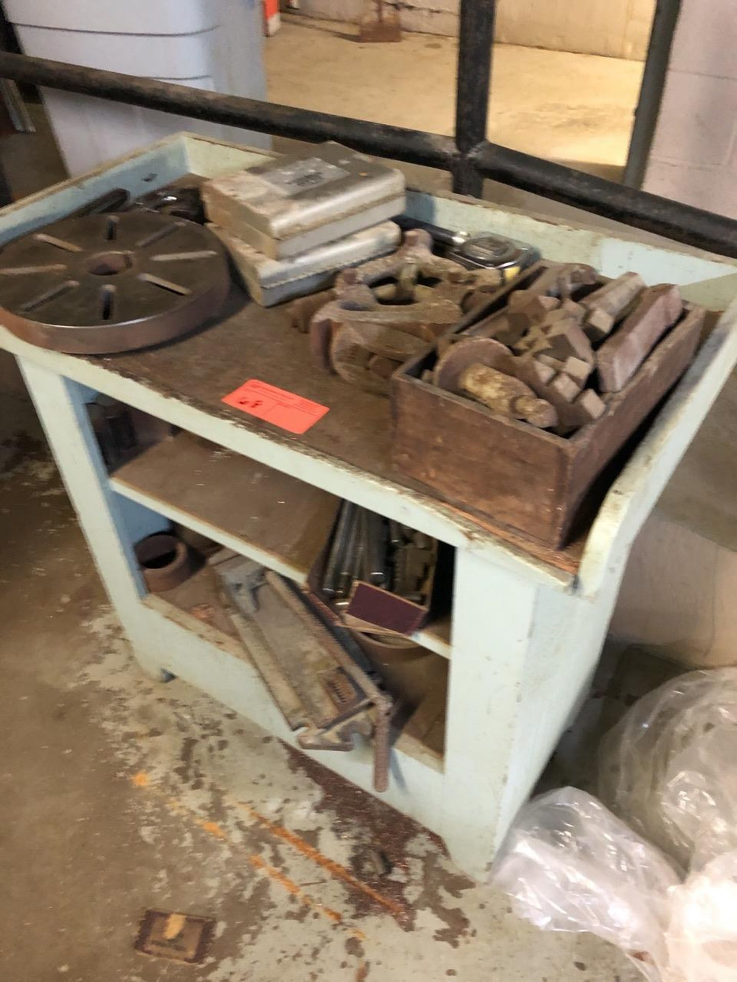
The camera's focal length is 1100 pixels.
- camera depth of the orange auction tag (centimetres): 132
- the wooden crate depth from viewpoint (centimetres): 108
- spatial distance the orange auction tag @ (276, 405) to the wooden crate @ (524, 450) (centimetres): 36
- range delta the spot at (148, 34) minus the middle shelf @ (243, 508) (centimetres): 74
